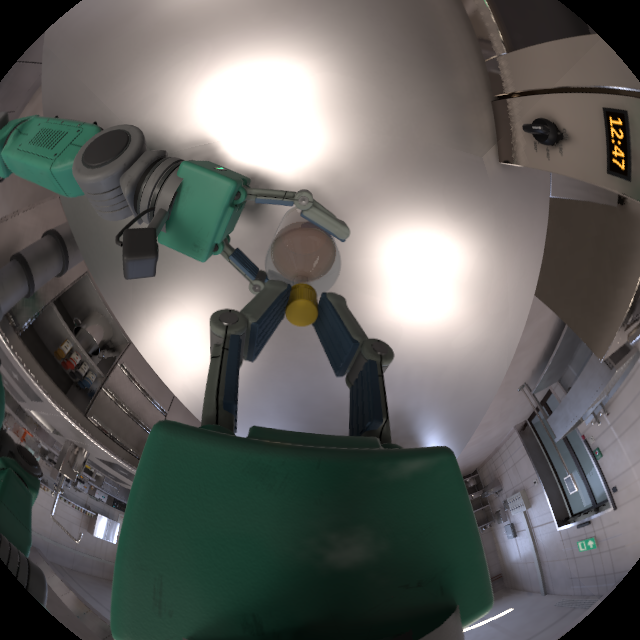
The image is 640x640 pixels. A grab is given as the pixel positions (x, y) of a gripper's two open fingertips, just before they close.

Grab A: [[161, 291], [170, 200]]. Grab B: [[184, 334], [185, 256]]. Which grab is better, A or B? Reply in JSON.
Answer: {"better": "A", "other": "misses"}

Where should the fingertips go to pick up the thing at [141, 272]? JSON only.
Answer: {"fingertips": [[145, 209], [162, 279]]}

